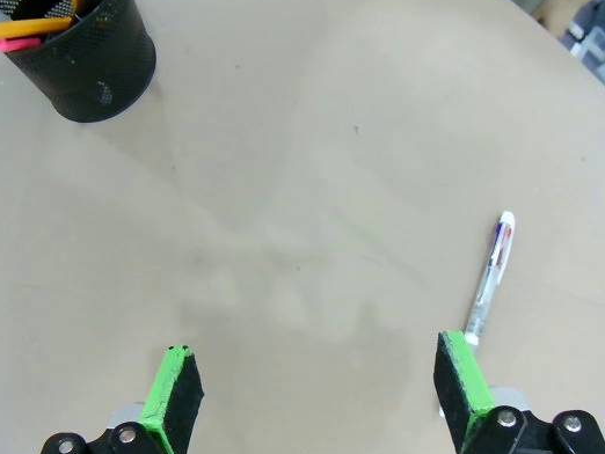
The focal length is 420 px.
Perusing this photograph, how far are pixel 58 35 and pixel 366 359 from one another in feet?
0.784

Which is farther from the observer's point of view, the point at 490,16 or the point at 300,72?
the point at 490,16

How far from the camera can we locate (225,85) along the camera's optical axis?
0.256m

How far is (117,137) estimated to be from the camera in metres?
0.243

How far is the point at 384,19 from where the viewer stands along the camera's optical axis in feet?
0.910

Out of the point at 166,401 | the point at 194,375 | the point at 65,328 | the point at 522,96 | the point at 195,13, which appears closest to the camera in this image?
the point at 166,401

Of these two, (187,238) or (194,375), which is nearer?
(194,375)

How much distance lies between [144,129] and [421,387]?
237mm

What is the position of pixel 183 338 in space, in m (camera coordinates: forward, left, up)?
(0.231, 0.069, -0.064)

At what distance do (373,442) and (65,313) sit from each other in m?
0.206

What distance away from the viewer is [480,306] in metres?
0.247

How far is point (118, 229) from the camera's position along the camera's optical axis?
0.235 m

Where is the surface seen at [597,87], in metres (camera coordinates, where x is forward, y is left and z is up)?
(0.298, -0.264, 0.131)

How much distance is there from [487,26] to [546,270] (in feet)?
0.646

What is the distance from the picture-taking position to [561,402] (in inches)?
9.93

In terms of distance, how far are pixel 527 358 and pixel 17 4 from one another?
39.5cm

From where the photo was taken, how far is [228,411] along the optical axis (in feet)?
0.746

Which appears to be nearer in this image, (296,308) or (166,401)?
(166,401)

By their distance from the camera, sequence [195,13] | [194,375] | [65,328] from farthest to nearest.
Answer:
1. [195,13]
2. [65,328]
3. [194,375]

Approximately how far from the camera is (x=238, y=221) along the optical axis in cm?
24.4

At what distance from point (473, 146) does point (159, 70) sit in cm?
21.7

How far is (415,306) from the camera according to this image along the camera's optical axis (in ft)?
0.818

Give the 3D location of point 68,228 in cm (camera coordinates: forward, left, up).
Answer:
(23.1, 14.3, 0.1)
